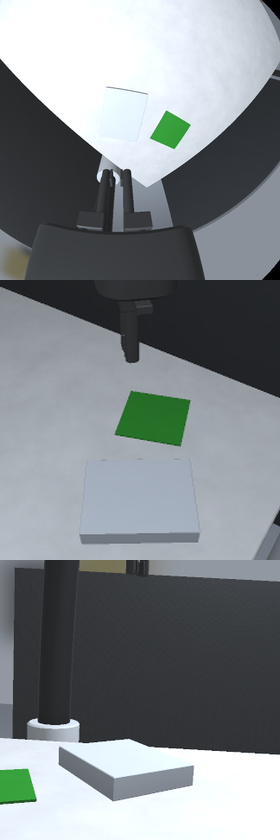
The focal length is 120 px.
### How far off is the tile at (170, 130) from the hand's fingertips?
About 286 mm

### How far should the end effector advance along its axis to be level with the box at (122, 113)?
About 214 mm

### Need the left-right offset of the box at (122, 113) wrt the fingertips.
8 mm right

